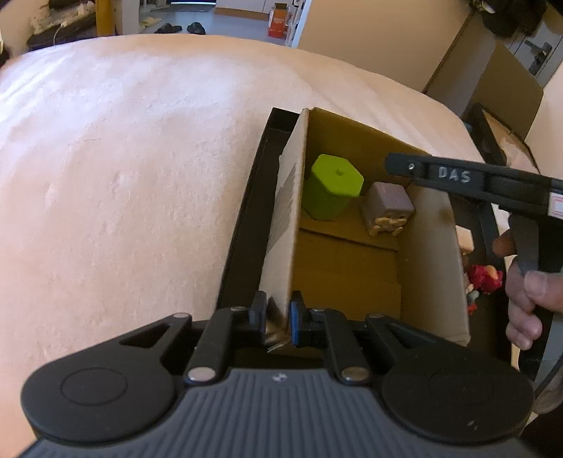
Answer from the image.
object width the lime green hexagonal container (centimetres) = 6.8
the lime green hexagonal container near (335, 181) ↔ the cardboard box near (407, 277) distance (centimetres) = 12.8
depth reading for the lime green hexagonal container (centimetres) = 24.5
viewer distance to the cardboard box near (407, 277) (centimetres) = 25.3
